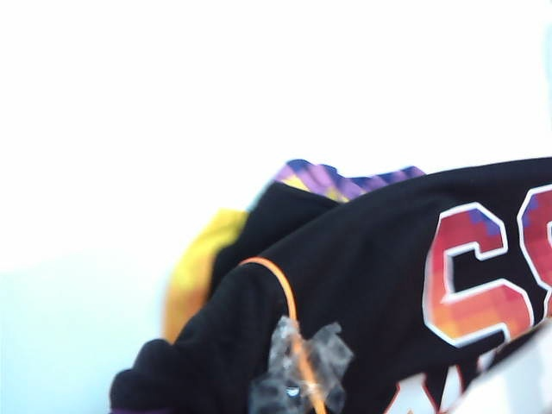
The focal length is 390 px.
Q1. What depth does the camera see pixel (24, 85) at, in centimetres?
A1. It's about 19.6 cm away.

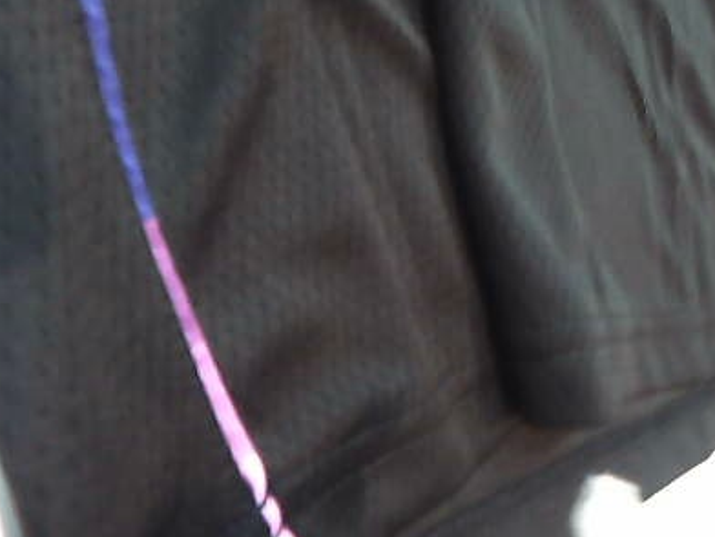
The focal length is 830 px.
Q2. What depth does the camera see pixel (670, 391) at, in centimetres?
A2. It's about 23.7 cm away.

